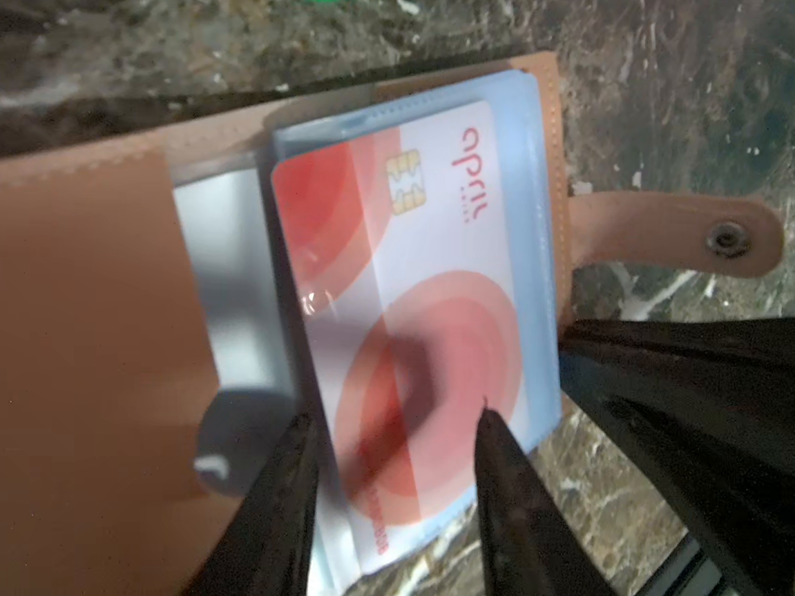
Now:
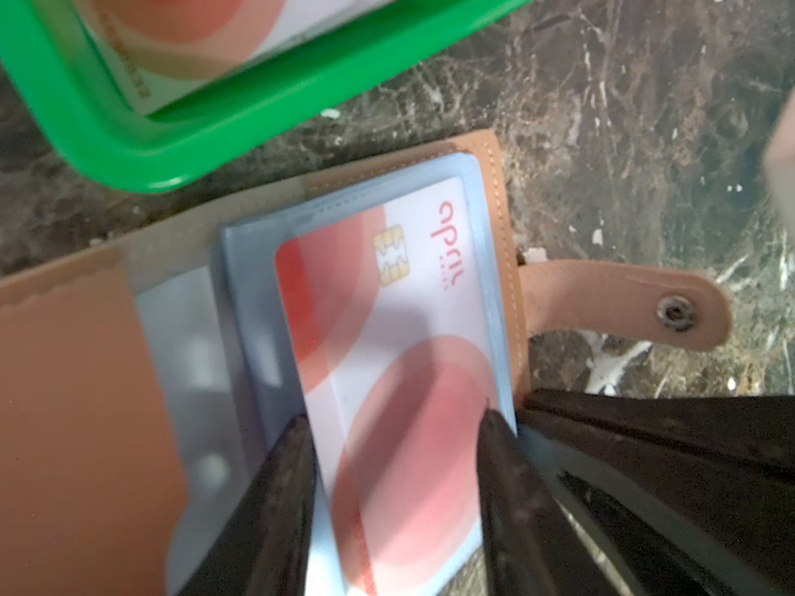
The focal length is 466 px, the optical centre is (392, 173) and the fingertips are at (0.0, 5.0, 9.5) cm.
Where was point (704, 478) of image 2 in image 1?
[777, 385]
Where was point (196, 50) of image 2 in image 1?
out of view
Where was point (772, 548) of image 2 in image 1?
out of view
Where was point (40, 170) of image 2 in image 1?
[121, 16]
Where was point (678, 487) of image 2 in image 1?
[746, 397]
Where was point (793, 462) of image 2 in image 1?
out of view
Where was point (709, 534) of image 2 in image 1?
[785, 433]
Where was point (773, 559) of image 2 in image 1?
out of view
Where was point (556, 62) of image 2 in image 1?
out of view
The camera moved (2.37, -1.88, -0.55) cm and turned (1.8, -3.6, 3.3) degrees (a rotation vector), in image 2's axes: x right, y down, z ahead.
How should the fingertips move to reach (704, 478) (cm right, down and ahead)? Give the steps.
Match in image 1: (777, 385)
Lens distortion: small
Without the rotation = (777, 385) rotated by (-1.8, 3.6, -3.3) degrees = (849, 391)
Shift in x = 849 − 704 = 145 px
Pixels from centre = 849 − 392 = 457 px
Depth = (focal length × move right − pixels from centre × move ahead) ÷ shift = (466 × 2.37 − 457 × (-0.55)) ÷ 145 = (1104.42 − (-251.35)) ÷ 145 = 1355.77 ÷ 145 = 9.4 cm
Right of the camera ≈ 6.4 cm
Down from the camera ≈ 5.8 cm
Offset = (right, down, depth) − fingertips = (6.4, 5.8, 9.4) − (0.0, 5.0, 9.5) = (6.4, 0.8, -0.1) cm
Is that point where the fingertips would close? no
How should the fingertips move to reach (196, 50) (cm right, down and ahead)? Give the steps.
Match in image 1: out of view, so can't triangulate
Estimated depth ≈ 7.7 cm
Right of the camera = (x − centre x) × depth ÷ focal length = (196 − 392) × 7.7 ÷ 466 = -3.2 cm
Down from the camera = (y − centre y) × depth ÷ focal length = (50 − 173) × 7.7 ÷ 466 = -2.0 cm
Offset = (right, down, depth) − fingertips = (-3.2, -2.0, 7.7) − (0.0, 5.0, 9.5) = (-3.2, -7.0, -1.8) cm
Is that point where the fingertips would close? no
